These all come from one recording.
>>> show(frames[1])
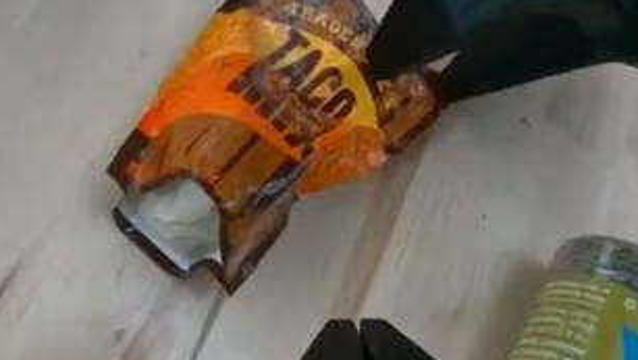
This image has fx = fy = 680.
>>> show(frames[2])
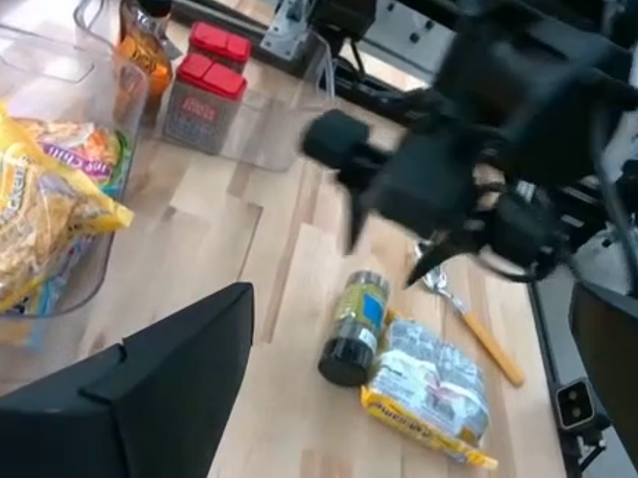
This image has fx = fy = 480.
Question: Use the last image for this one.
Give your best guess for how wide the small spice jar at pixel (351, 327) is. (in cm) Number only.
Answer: 4.8

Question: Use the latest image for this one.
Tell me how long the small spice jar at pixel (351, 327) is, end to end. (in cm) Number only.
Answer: 11.1

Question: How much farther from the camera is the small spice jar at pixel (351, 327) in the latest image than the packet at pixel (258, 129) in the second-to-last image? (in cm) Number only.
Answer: 23.0

